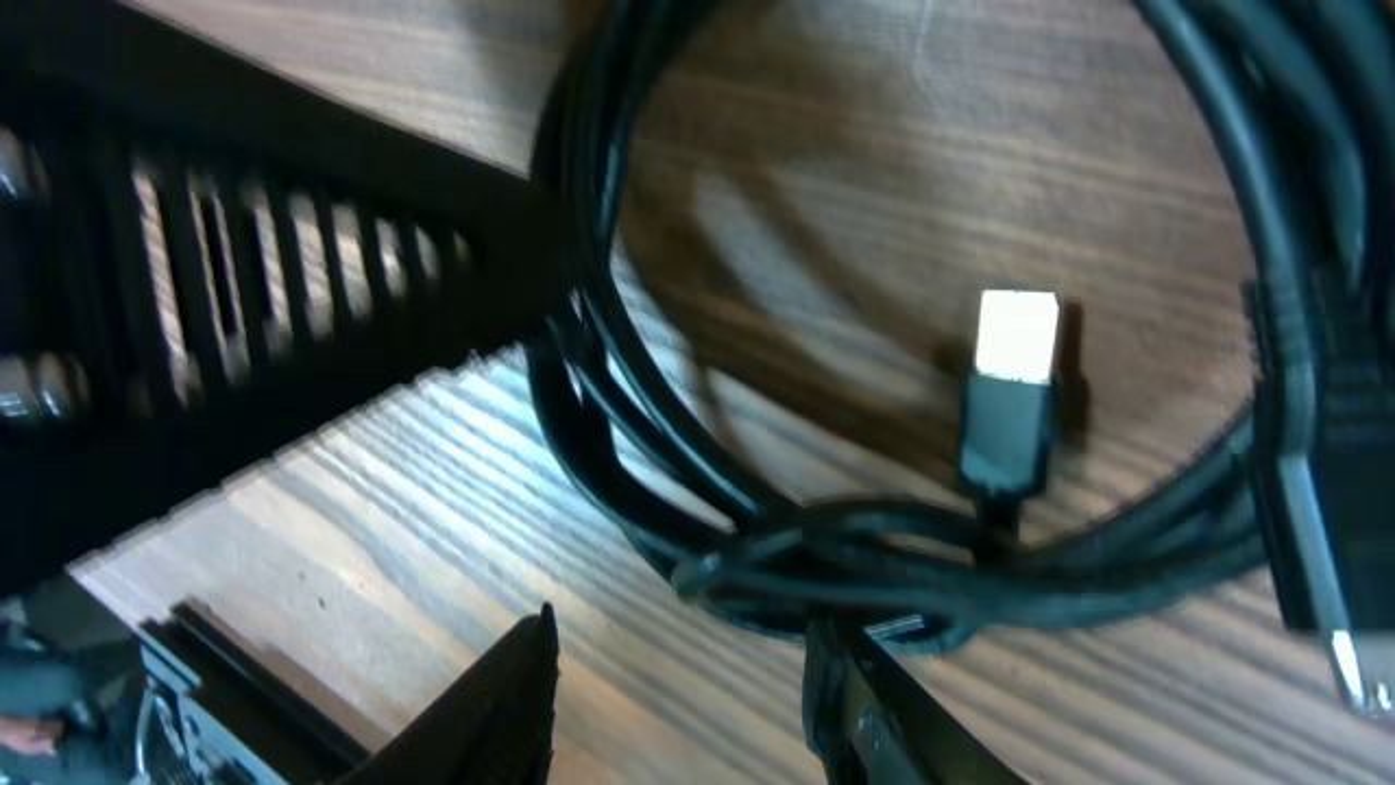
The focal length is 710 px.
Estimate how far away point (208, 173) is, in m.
0.079
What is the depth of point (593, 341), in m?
0.126
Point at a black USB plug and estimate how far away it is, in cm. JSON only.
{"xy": [1010, 393], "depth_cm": 11.1}
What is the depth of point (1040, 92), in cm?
10.4
